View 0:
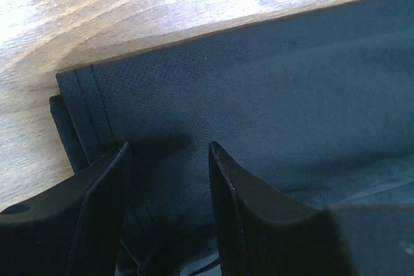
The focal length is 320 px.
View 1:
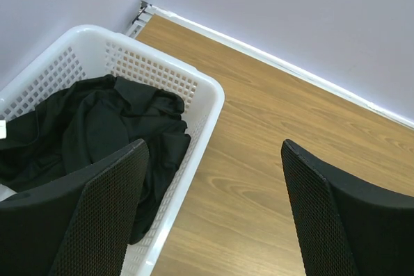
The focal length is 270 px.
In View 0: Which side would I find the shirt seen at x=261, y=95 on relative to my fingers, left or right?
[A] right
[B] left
[A] right
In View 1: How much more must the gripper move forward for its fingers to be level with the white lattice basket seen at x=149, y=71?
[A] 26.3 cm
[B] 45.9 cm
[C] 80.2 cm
[A] 26.3 cm
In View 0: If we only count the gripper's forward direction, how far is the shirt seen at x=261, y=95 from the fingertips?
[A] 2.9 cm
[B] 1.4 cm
[A] 2.9 cm
